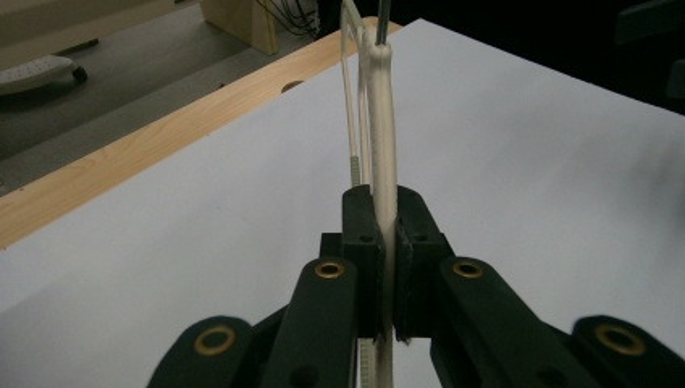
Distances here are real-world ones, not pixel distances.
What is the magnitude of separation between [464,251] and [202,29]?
195.5cm

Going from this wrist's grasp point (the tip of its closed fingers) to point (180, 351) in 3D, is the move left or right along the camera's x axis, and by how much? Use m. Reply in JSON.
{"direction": "left", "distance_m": 0.034}

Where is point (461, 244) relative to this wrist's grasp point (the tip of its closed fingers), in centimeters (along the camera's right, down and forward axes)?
(9.0, 3.6, 18.2)

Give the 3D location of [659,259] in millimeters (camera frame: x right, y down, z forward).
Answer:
(259, 54, 284)

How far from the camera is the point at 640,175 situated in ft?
1.126

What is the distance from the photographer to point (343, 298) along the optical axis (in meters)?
0.063

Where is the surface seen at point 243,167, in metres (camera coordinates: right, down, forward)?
(-0.101, -0.027, 0.355)

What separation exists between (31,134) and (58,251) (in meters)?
1.402

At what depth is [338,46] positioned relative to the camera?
1.783 feet

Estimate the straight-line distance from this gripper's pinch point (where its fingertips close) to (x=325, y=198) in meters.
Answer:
0.217

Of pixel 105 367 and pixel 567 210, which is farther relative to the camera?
pixel 567 210

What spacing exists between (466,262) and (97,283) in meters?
0.305

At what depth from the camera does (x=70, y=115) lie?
4.518 ft

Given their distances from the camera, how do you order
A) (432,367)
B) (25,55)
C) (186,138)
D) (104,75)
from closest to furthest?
1. (432,367)
2. (186,138)
3. (25,55)
4. (104,75)

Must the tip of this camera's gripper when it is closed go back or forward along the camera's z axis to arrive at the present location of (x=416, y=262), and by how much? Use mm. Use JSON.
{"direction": "back", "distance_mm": 37}

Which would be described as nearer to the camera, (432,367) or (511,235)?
(432,367)

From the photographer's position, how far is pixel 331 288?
66mm

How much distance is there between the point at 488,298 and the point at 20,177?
1.575 m

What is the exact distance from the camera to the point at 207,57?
163.9cm

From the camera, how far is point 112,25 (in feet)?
3.784

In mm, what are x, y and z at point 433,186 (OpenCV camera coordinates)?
(87, -7, 337)

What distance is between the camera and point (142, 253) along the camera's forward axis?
293 mm

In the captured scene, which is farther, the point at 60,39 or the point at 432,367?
the point at 60,39

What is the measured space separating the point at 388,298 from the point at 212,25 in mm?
2109

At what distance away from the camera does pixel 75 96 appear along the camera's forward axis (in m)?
1.458

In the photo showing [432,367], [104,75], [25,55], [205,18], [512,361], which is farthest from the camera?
[205,18]

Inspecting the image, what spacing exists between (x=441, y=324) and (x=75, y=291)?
30.8 centimetres
